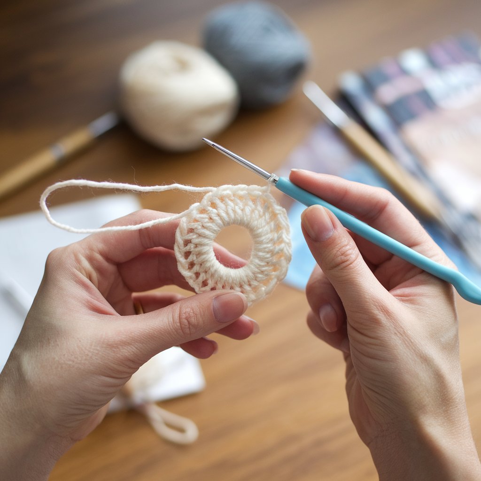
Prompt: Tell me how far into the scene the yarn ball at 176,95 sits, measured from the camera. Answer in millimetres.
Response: 512

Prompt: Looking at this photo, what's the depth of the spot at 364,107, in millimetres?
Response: 564

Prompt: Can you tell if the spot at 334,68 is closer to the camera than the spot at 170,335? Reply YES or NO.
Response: NO

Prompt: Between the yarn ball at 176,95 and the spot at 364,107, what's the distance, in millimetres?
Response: 147

